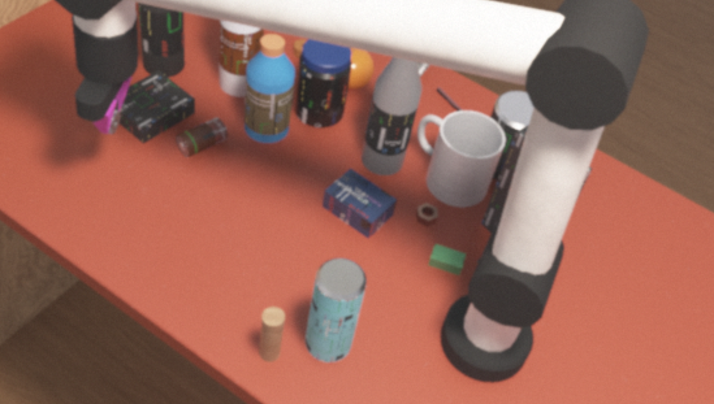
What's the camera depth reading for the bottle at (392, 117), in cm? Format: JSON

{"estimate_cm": 106.4}

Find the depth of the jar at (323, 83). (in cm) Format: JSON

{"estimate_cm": 111.9}

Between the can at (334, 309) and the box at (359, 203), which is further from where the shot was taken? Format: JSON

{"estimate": "box"}

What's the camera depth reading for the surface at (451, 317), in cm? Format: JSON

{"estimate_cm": 97.2}

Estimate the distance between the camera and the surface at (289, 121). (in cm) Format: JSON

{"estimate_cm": 116.0}

